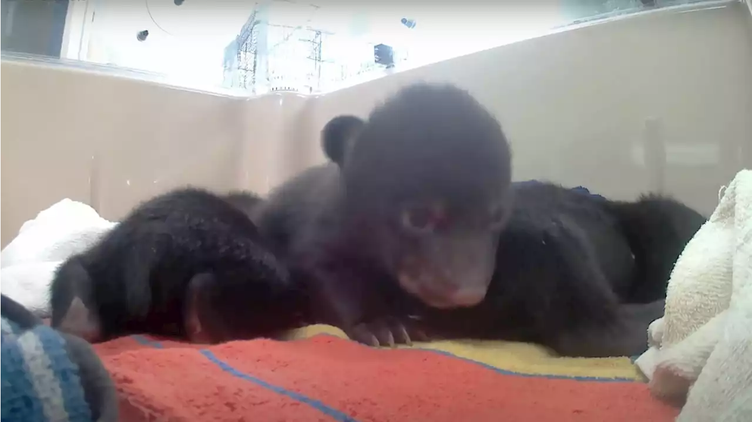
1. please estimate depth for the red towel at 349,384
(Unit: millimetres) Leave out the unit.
610
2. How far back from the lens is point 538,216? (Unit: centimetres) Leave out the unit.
89.2
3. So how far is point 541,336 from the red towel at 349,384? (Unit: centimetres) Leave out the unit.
28.3
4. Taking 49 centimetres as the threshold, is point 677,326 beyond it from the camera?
Yes
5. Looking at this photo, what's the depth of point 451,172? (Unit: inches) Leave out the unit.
31.4
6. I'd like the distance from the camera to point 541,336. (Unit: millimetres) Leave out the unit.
841
